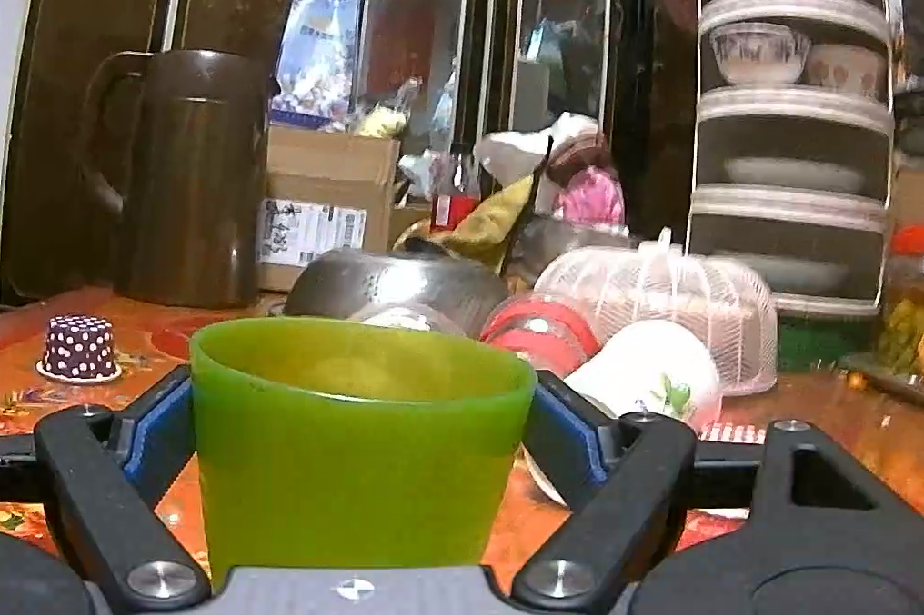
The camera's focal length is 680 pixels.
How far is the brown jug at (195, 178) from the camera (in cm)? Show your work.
Physical size ≈ 19.3 cm
Edge pixels: (81, 169), (264, 184)
Apparent size = √((264 - 81)² + (184 - 169)²) = 184 px
Depth = focal length × physical size / apparent size = 680 × 19.3 / 184 = 71.3 cm
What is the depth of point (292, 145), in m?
0.809
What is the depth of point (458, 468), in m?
0.102
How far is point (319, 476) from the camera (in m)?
0.099
